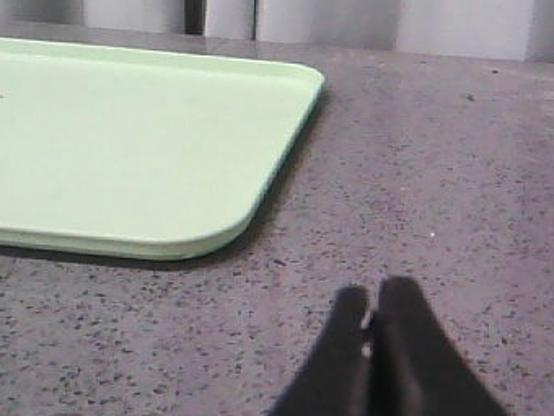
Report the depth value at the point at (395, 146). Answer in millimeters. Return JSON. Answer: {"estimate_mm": 462}
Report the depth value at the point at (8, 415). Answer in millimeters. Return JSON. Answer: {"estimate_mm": 264}
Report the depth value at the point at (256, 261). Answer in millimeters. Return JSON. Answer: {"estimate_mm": 344}
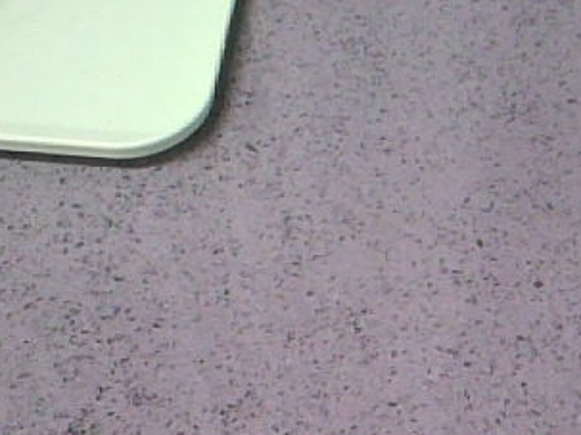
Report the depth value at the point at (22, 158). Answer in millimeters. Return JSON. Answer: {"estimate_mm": 383}
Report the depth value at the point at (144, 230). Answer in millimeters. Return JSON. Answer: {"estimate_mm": 358}
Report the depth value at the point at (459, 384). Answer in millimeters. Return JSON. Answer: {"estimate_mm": 313}
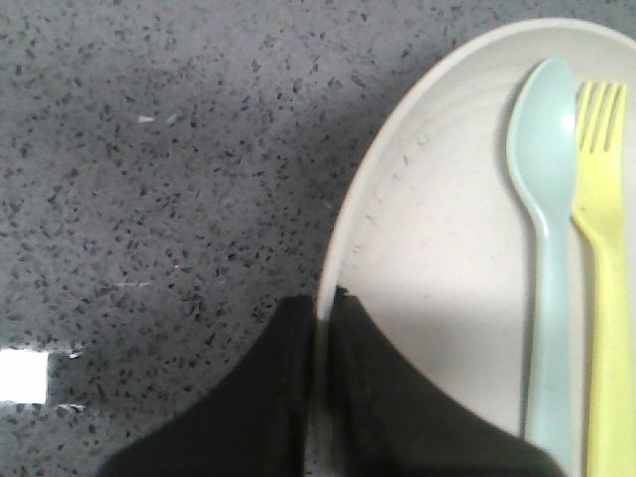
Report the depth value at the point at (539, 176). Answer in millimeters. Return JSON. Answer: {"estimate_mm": 175}
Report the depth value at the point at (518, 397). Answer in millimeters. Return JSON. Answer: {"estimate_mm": 173}
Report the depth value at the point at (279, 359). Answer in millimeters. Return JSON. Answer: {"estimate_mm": 88}
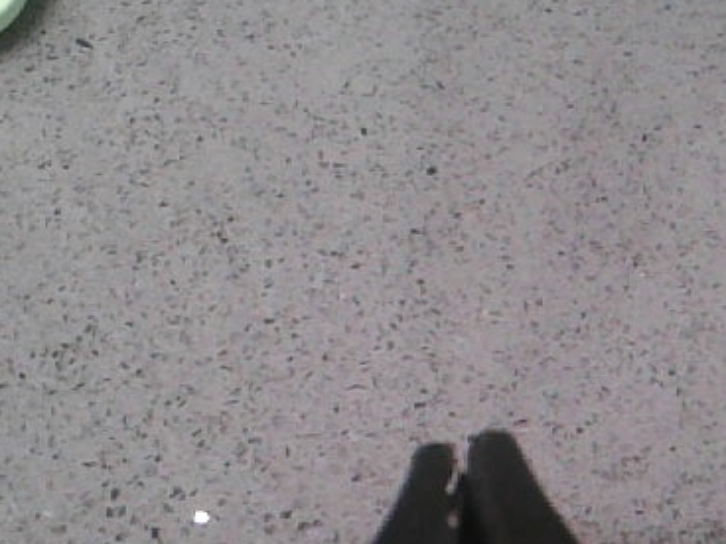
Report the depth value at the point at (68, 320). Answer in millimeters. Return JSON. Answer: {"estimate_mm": 280}
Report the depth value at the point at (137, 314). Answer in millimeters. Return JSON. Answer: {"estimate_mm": 281}
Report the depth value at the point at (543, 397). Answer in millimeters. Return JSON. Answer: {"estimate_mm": 266}
